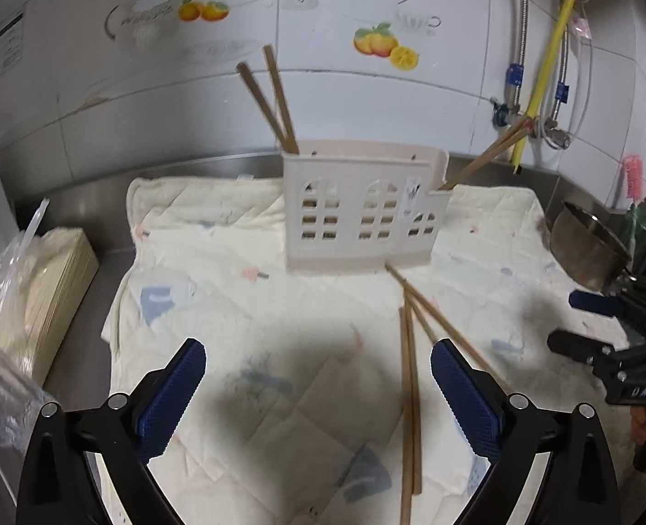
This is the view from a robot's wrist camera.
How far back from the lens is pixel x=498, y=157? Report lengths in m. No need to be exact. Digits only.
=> 0.44
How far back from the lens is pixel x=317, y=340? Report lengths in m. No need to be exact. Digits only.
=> 0.26
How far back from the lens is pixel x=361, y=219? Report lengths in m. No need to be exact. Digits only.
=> 0.29
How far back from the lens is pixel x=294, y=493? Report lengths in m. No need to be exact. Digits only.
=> 0.15
